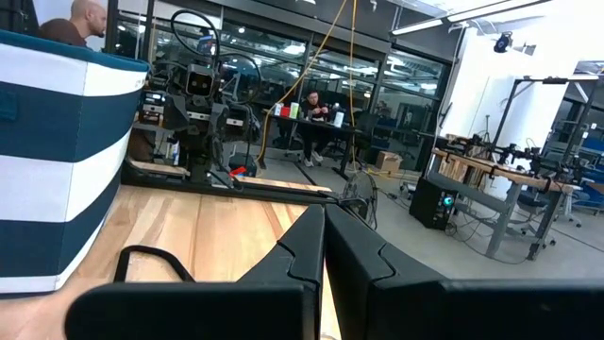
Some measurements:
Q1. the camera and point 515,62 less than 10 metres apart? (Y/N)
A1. Y.

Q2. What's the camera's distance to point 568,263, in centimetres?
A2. 311.1 centimetres.

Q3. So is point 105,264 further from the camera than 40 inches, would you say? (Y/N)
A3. N.

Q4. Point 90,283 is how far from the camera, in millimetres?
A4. 360 millimetres.

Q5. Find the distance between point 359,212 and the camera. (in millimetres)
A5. 799 millimetres.

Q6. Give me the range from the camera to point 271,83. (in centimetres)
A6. 461.2 centimetres.

